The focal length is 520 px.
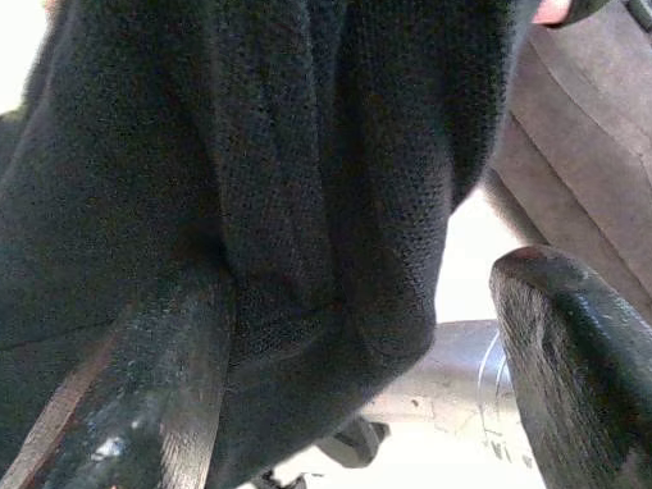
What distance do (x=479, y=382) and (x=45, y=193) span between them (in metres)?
0.287

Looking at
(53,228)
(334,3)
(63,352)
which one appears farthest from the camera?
(63,352)

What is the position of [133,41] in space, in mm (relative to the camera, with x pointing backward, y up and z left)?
(-72, 28, 27)

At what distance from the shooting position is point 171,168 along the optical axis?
0.089 meters

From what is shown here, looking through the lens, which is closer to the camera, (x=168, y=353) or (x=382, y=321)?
(x=168, y=353)

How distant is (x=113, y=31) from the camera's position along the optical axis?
7.1 cm

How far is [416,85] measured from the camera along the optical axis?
0.070 metres

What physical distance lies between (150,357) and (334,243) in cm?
4.0

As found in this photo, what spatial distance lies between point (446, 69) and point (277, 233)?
0.037 metres

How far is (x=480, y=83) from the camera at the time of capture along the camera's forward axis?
0.070m

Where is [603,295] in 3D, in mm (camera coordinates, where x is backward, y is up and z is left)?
(-75, -7, -40)

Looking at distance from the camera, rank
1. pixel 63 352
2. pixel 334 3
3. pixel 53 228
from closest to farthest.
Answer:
1. pixel 334 3
2. pixel 53 228
3. pixel 63 352

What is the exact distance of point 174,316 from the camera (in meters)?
0.073

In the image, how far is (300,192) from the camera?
0.080m

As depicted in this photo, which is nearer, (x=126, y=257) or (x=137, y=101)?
(x=137, y=101)

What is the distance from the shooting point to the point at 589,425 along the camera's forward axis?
2.60 inches

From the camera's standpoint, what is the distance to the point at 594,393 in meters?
0.065

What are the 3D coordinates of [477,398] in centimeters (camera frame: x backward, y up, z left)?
(-32.3, -9.5, -9.4)

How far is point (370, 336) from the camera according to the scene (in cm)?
10.1

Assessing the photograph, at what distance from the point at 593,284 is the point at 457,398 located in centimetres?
27.6

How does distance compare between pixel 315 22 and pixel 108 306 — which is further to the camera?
pixel 108 306

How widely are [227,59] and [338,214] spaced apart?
3.3 cm
